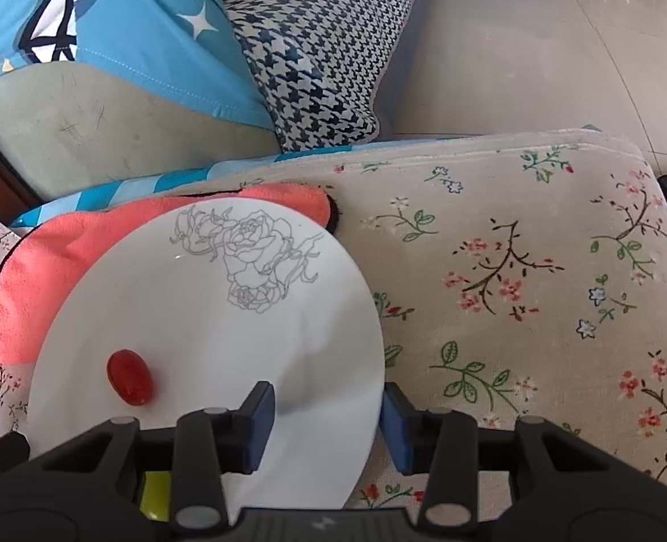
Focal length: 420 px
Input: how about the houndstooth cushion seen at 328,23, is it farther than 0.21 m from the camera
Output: yes
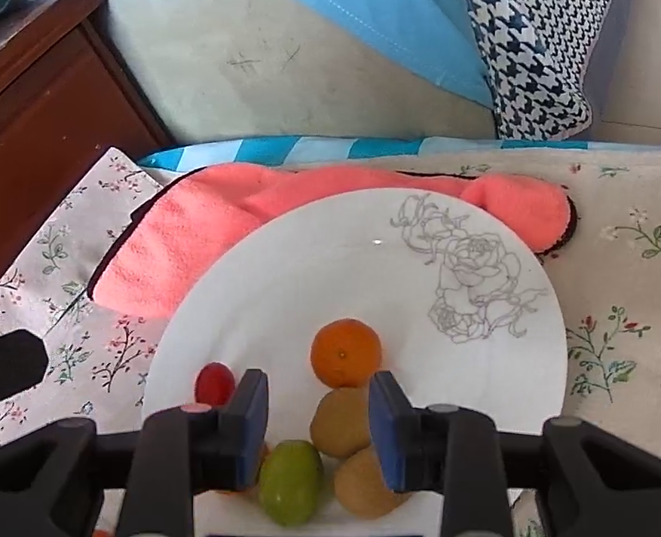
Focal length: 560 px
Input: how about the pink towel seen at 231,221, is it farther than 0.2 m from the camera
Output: yes
